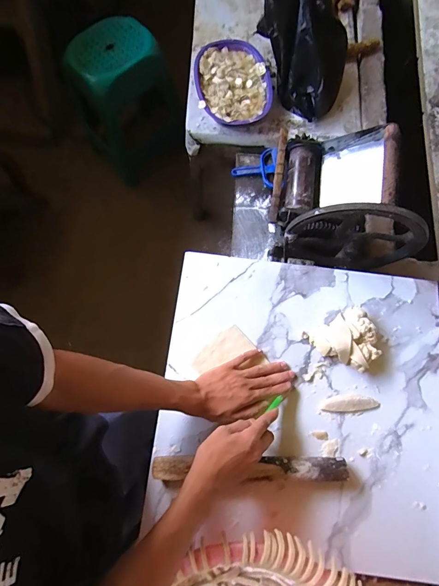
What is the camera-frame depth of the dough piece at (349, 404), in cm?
57.5
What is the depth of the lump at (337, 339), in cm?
58.9
